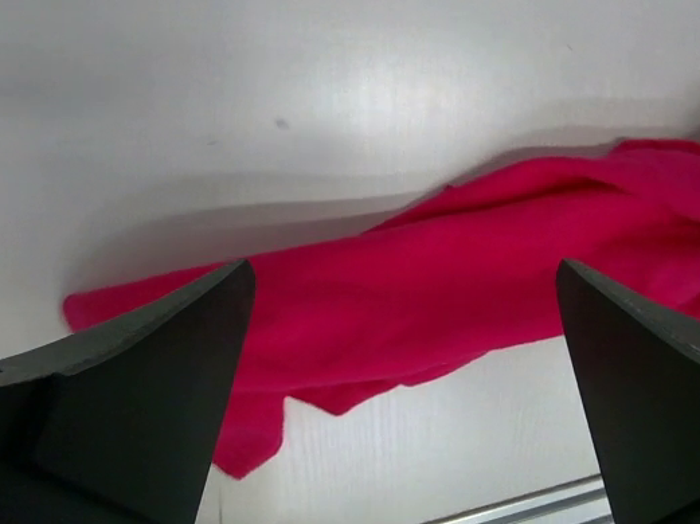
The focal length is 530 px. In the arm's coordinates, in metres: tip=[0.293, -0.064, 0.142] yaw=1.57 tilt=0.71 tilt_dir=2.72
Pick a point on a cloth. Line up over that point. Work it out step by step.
Cloth: at (376, 311)
Spot straight below the gripper: (323, 188)
Offset right in the image ≈ 0.019 m
Offset up in the image ≈ -0.058 m
Image right, in the arm's axes = (cos(yaw), sin(yaw)) = (cos(1.57), sin(1.57)) = (0.001, 1.000)
Image up, in the arm's axes = (-sin(yaw), cos(yaw)) = (-1.000, 0.001)
Move = offset right * image right + offset up * image up = 0.019 * (0.001, 1.000) + (-0.058) * (-1.000, 0.001) = (0.058, 0.019) m
Goal = tip + move = (0.293, -0.064) + (0.058, 0.019) = (0.351, -0.045) m
Distance to move = sqrt(0.058^2 + 0.019^2) = 0.061 m
Lined up before the move (within 0.02 m)? 0.061 >= 0.02, so no
